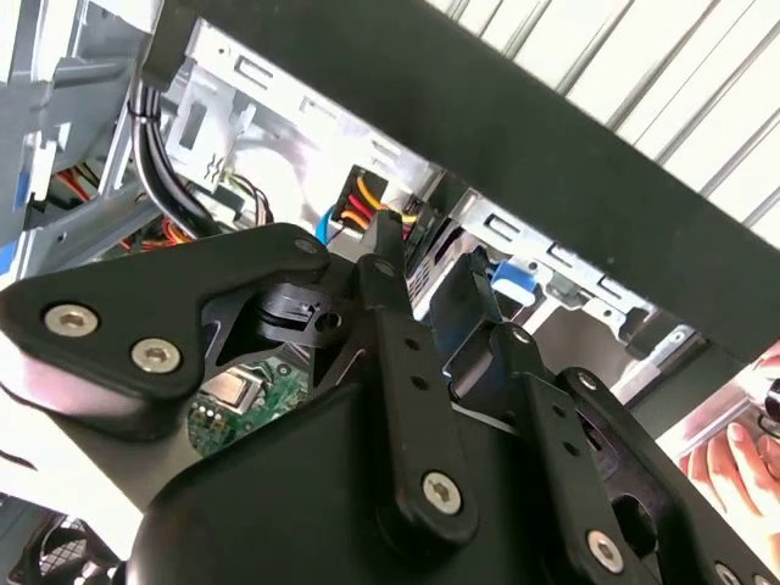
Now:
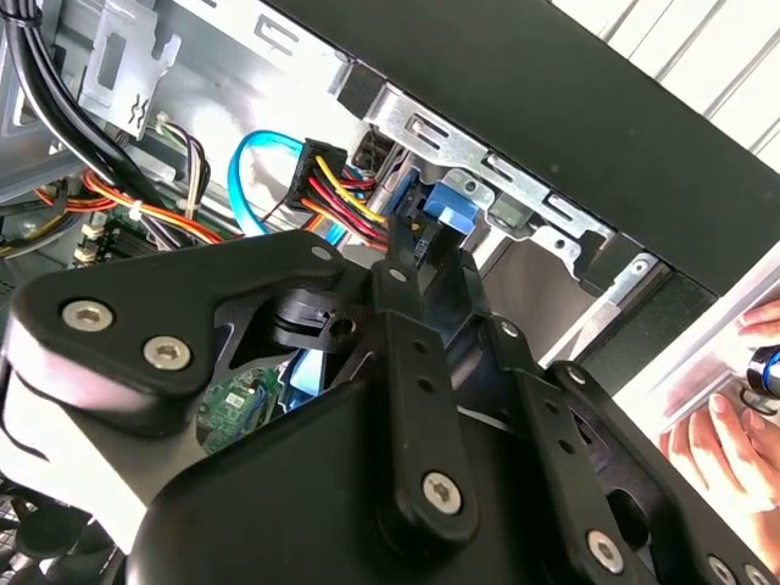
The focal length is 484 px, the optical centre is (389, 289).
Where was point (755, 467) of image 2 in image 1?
[771, 494]
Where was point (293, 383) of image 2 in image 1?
hidden
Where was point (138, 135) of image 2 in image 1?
[212, 189]
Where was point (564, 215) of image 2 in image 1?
[615, 294]
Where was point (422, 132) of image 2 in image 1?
[498, 228]
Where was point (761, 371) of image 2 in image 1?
[778, 399]
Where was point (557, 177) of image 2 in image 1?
[612, 266]
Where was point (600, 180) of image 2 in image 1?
[648, 270]
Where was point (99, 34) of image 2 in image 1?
[183, 103]
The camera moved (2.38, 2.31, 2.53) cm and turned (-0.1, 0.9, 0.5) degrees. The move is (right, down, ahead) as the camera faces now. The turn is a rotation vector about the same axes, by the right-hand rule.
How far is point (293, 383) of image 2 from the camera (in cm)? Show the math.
Match in image 1: hidden, so can't triangulate
Estimated depth ≈ 19.6 cm
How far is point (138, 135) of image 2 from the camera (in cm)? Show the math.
Match in image 1: (212, 189)
Lens distortion: small
Without the rotation = (212, 189) rotated by (0.1, -0.9, -0.5) degrees = (202, 189)
Shift in x = 202 - 138 = 64 px
Pixels from centre = 202 - 389 = -187 px
Depth = (focal length · move right - pixels from centre · move ahead) / shift = (484 · 2.38 - (-187) · 2.53) / 64 = (1151.92 - (-473.11)) / 64 = 1625.03 / 64 = 25.4 cm
